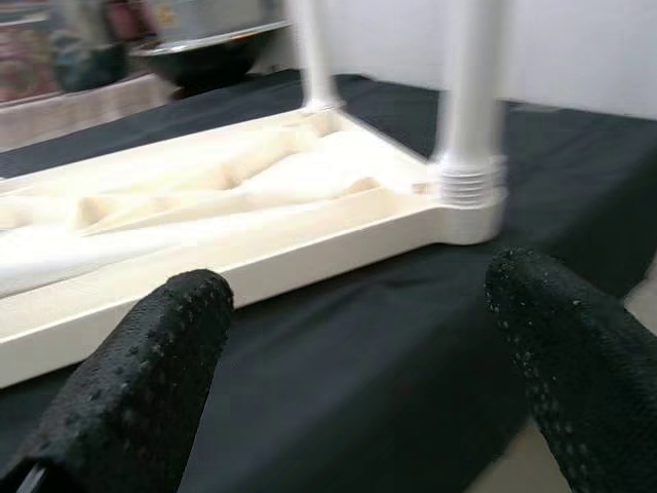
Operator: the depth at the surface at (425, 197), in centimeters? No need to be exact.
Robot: Around 30 centimeters
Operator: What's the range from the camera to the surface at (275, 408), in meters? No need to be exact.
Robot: Around 0.22 meters
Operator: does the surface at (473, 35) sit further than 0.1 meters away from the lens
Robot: Yes
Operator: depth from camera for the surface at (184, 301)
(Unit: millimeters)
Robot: Around 78 millimeters
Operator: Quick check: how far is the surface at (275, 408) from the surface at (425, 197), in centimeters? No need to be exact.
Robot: Around 17 centimeters
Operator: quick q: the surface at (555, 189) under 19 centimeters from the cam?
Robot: No
